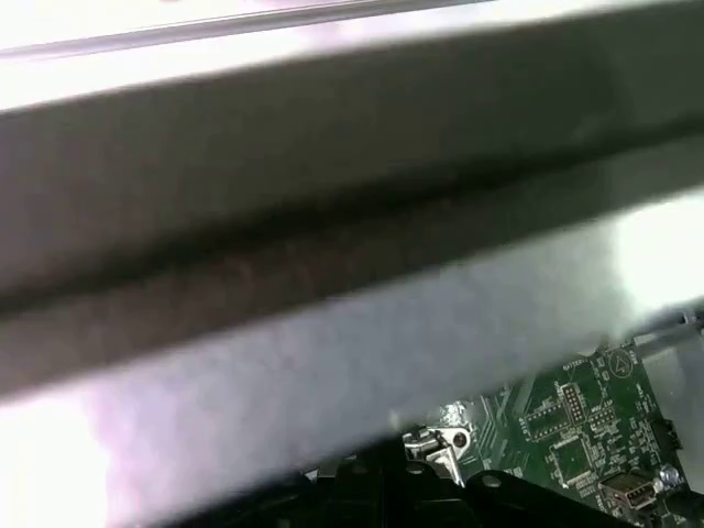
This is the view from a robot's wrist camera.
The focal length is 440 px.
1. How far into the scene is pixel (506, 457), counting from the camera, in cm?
17.7
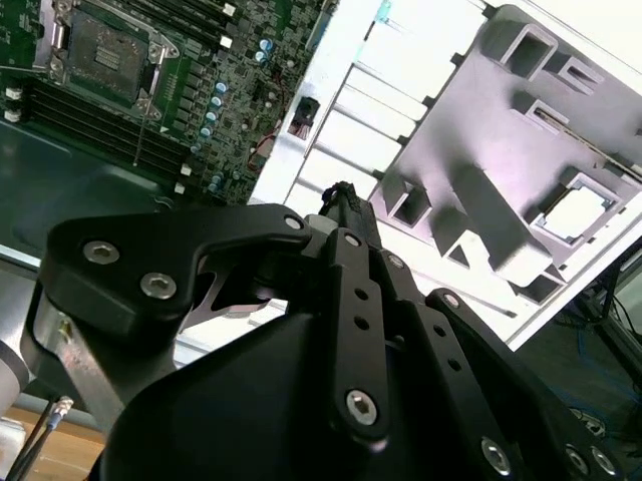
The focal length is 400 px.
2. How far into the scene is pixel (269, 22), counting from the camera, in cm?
30.0
